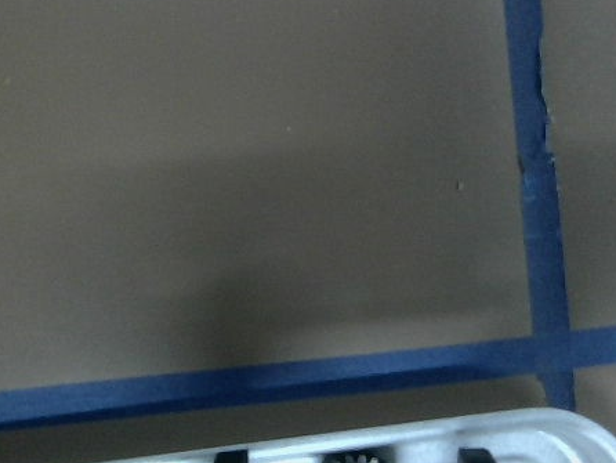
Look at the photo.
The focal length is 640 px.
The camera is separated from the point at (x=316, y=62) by 168 mm.
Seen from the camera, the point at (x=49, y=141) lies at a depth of 163 mm.
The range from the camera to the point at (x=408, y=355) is 166 mm.
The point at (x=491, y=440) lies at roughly 161 mm from the camera.
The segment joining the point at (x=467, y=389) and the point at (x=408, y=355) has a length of 18 mm.
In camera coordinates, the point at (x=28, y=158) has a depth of 163 mm.
